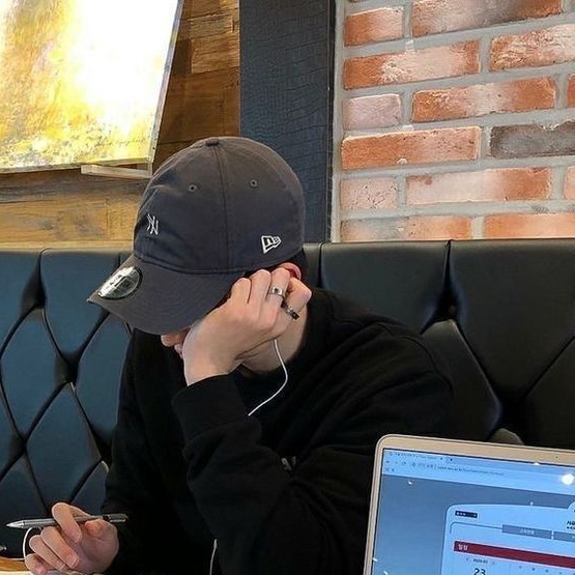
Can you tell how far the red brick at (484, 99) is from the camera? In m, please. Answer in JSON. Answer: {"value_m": 1.81}
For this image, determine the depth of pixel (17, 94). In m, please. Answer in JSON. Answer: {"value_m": 2.38}
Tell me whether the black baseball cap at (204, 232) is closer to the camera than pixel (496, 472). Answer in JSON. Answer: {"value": false}
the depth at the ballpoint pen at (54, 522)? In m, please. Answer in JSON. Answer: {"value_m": 1.49}
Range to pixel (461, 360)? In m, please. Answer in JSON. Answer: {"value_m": 1.63}
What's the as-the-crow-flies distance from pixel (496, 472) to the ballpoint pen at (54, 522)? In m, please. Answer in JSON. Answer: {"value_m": 0.57}
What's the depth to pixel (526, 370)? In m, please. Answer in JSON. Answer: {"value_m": 1.59}
